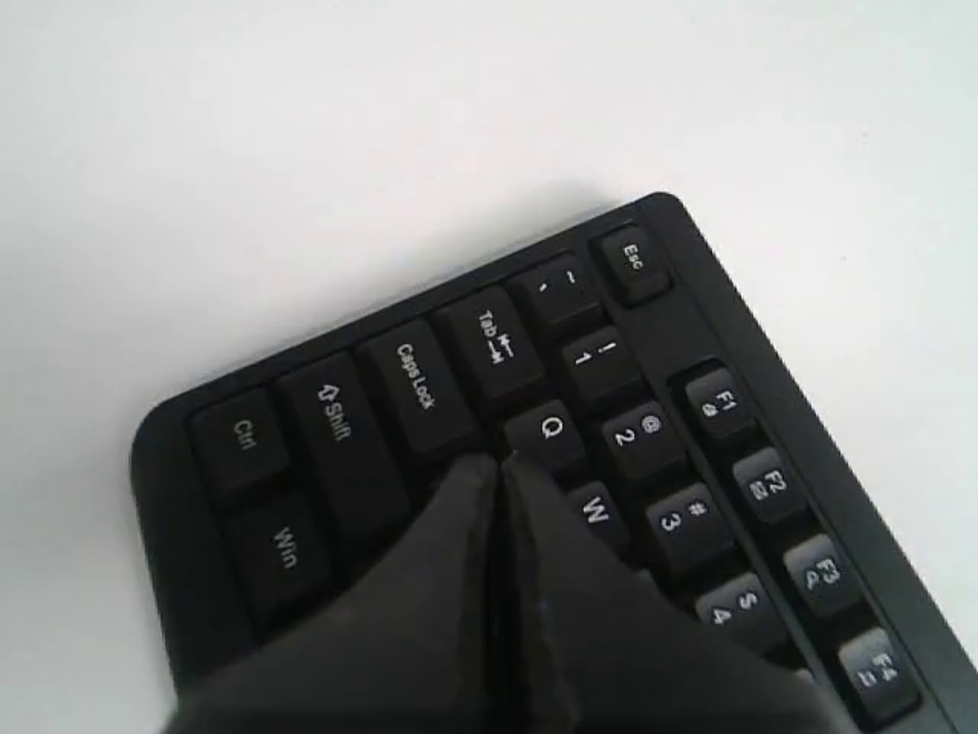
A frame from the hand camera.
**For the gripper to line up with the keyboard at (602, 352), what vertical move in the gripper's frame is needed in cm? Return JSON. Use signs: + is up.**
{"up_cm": 1.3}

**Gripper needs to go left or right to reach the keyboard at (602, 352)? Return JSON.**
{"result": "right"}

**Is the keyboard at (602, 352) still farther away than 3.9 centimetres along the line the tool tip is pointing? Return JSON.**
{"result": true}

